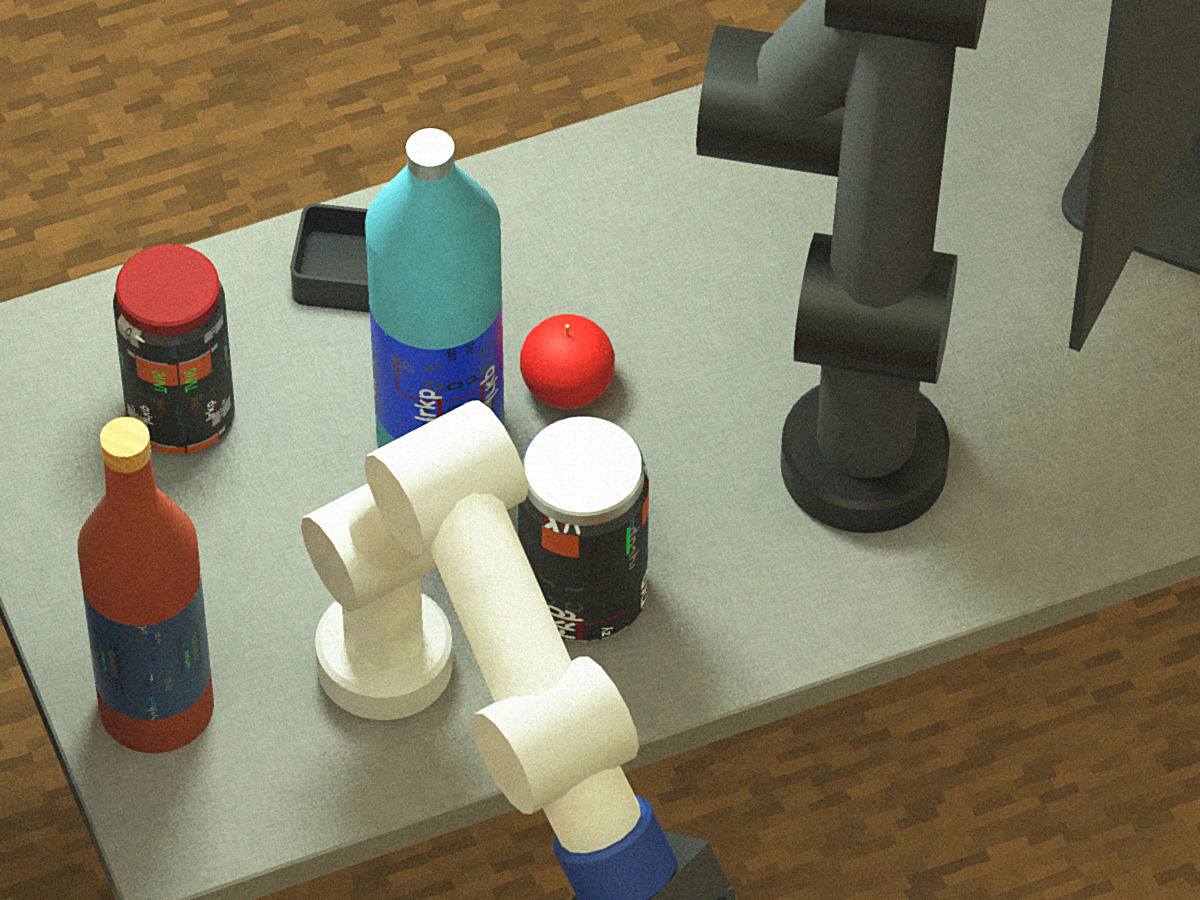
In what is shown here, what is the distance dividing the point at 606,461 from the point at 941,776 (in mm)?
832

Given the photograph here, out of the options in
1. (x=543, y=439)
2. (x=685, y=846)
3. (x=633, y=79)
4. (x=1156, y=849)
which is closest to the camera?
(x=685, y=846)

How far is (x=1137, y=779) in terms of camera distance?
416.4cm

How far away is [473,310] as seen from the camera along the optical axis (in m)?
3.441

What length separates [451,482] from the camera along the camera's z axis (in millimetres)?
3164

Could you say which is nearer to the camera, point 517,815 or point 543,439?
point 543,439

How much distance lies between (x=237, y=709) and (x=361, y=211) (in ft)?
1.319

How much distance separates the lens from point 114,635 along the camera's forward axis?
11.006 ft

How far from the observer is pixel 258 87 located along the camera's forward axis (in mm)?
4576

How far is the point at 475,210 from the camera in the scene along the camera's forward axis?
3397 millimetres

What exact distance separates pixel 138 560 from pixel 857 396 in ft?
1.652

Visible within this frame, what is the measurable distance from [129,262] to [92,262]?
0.959 metres

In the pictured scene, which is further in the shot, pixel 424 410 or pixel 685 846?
pixel 424 410

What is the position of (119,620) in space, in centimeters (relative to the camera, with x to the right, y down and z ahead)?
(-30.4, 10.8, 333.8)

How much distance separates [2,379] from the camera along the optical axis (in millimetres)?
3639

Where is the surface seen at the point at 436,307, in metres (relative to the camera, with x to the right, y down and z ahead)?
(-0.106, -0.093, 3.425)

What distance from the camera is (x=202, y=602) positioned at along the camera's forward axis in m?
3.379
